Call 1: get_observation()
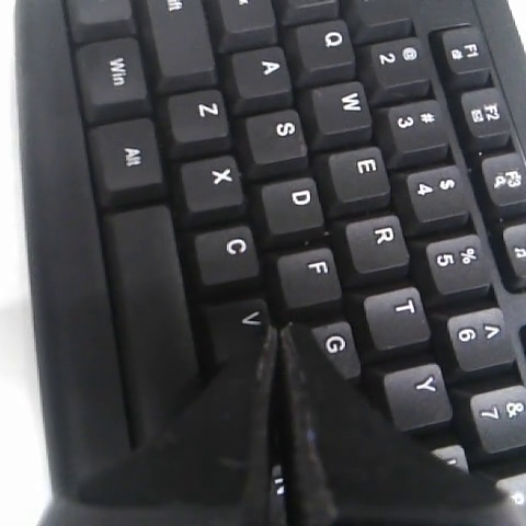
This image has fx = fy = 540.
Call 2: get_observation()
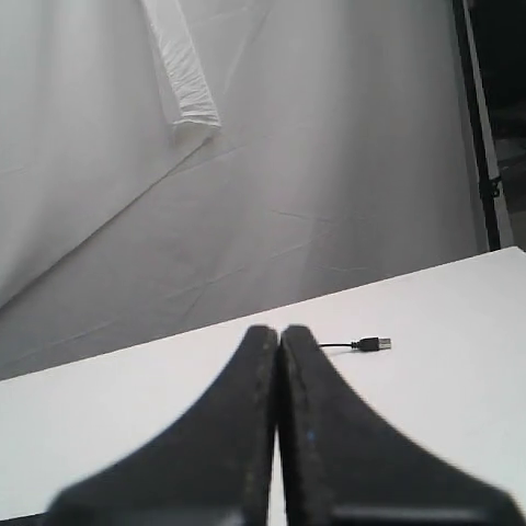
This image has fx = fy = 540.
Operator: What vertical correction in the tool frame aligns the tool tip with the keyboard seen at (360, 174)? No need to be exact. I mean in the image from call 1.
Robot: 0.04 m up
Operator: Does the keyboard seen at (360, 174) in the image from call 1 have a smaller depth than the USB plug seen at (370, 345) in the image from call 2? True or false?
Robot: true
